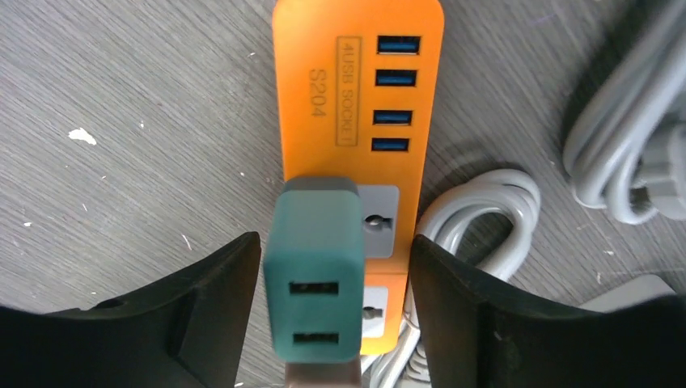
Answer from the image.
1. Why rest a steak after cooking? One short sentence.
Resting lets the meat hold on to more of its juices when you cut it.
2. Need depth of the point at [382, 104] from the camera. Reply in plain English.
I'd say 10.8 cm.
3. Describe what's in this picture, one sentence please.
A gripper's two black fingers are on either side of an orange power strip with four USB ports and a blurry teal object in front of it, with white cables on a grey wood-grain surface.
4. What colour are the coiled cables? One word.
White
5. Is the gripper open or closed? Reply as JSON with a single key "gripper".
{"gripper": "open"}
